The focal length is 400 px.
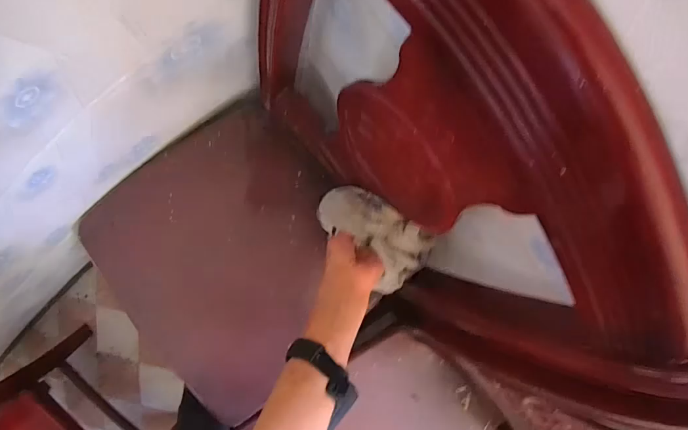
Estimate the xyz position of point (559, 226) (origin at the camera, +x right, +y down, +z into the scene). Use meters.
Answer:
(0.129, 0.007, 0.218)

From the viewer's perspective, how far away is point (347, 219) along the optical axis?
1.623ft

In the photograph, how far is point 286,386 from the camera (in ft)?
1.153

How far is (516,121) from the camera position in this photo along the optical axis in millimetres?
203

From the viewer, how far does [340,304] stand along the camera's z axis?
1.341ft

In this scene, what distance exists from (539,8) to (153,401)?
1537mm

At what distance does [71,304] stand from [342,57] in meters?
1.054

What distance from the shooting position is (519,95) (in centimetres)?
19.1

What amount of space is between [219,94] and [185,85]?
0.378ft

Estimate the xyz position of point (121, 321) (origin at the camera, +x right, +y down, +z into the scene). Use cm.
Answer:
(-62.9, 29.0, 97.5)

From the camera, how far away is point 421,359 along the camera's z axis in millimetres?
674

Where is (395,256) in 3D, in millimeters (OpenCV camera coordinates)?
(62, 50, 484)

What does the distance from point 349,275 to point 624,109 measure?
0.321 m

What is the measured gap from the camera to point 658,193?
16.0 cm

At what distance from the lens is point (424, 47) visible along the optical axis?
225mm

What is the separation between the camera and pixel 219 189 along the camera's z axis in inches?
24.17
